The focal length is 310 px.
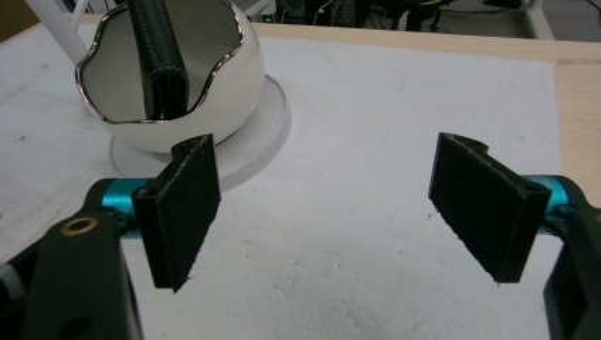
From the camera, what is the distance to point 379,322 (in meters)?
0.166

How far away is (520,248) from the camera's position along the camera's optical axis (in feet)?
0.247

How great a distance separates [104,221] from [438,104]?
0.894ft

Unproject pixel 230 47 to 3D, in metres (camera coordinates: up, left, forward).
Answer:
(0.095, 0.054, 0.240)

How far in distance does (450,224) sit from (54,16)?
1.195ft

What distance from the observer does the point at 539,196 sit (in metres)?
0.069

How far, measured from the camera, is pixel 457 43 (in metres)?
0.362

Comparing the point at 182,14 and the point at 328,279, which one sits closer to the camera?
the point at 328,279

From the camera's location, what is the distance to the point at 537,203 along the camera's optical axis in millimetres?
70

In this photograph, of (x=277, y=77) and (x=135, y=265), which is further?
(x=277, y=77)

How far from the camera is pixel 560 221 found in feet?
0.247

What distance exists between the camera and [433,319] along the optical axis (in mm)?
163

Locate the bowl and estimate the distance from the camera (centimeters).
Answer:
(227,78), 20.1 centimeters

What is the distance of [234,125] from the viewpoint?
9.21 inches

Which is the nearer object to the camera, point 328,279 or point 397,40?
point 328,279

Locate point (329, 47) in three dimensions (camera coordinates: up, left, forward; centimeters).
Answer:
(14.4, -3.5, 36.2)

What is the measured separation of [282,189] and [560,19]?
1.829m

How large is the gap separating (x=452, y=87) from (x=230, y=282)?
25.5cm
